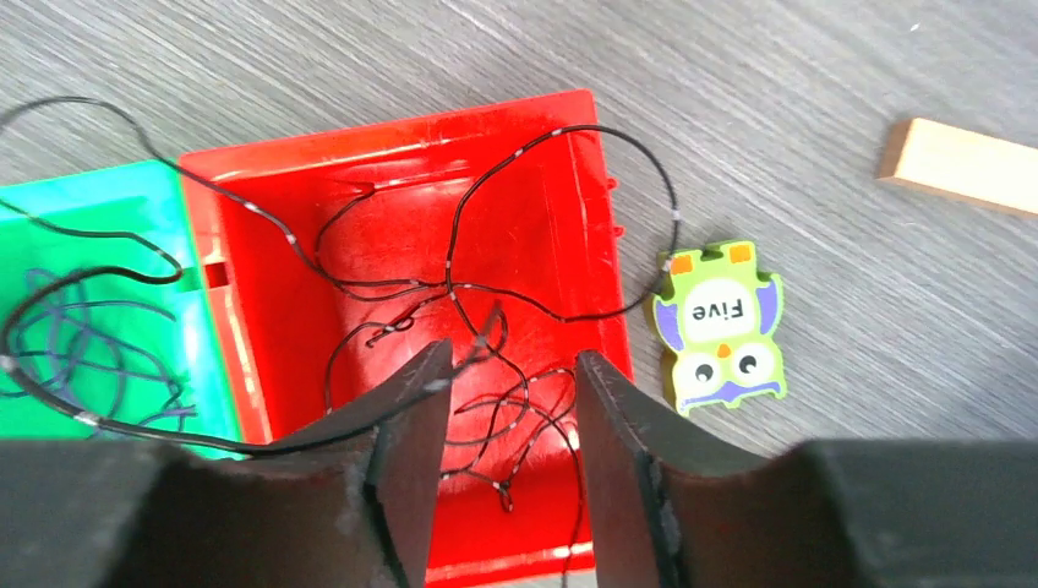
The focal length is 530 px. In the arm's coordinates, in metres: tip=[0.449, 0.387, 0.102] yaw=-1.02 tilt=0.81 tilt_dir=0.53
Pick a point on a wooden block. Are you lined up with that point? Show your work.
Wooden block: at (952, 162)
Spot straight below the gripper: (510, 320)
Offset right in the image ≈ 0.186 m
Offset up in the image ≈ 0.069 m
Image right, in the arm's axes = (cos(yaw), sin(yaw)) = (cos(-1.02), sin(-1.02)) = (0.523, -0.852)
Image up, in the arm's axes = (-sin(yaw), cos(yaw)) = (0.852, 0.523)
Move = offset right × image right + offset up × image up = 0.186 × (0.523, -0.852) + 0.069 × (0.852, 0.523) = (0.156, -0.122) m
Target = tip + move = (0.449, 0.387) + (0.156, -0.122) = (0.605, 0.265) m
Length of the move = √(0.156² + (-0.122)²) = 0.198 m
Lined up (within 0.02 m)? 0.198 ≥ 0.02, so no
